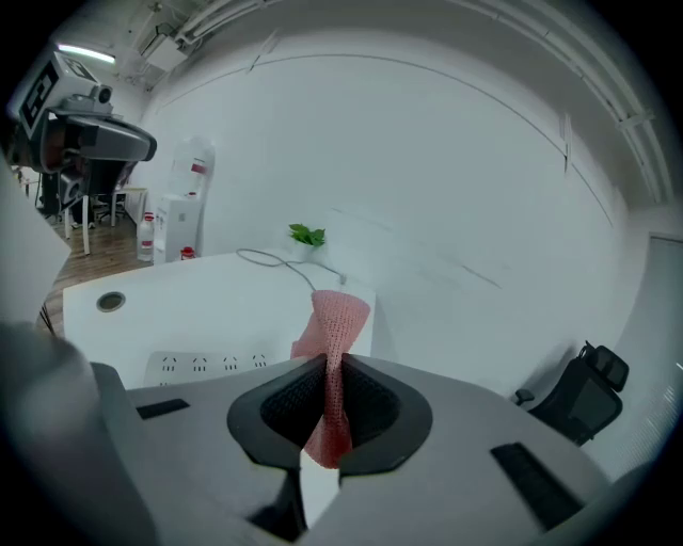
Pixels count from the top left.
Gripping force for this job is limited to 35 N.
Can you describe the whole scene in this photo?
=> A gripper with black fingers holds a piece of pink fabric over a white table that has a white power strip and a cable on it. Behind the table are a green plant and a plain white wall, with a black office chair off to the right. On the left are a water dispenser, a robotic-looking device and a wooden floor leading to more desks.
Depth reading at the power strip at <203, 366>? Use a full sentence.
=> Seen from the camera, the power strip at <203, 366> lies at a depth of 159 millimeters.
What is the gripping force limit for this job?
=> 35 N
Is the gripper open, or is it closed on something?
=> The gripper is closed on a piece of fabric.
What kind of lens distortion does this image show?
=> Wide-angle fisheye distortion
